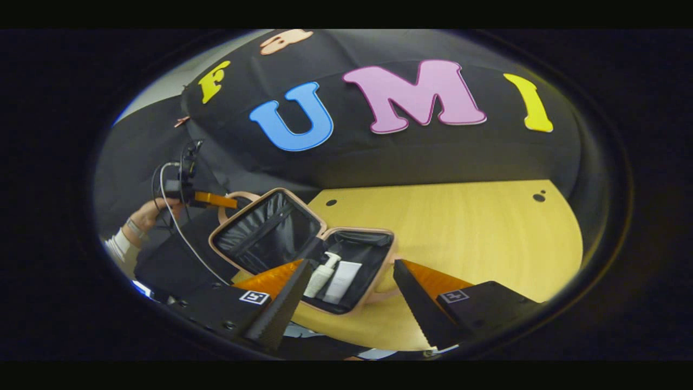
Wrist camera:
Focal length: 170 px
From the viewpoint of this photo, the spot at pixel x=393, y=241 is 14.9 in away.
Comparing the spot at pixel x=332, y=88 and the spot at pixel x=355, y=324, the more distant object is the spot at pixel x=332, y=88.
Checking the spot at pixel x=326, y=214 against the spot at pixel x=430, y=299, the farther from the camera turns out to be the spot at pixel x=326, y=214.
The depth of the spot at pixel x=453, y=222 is 17.3 in.
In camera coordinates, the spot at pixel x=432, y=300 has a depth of 2.7 in.
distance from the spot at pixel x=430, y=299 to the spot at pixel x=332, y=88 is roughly 23.3 in
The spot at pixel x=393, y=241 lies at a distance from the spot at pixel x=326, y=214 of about 16.0 in.
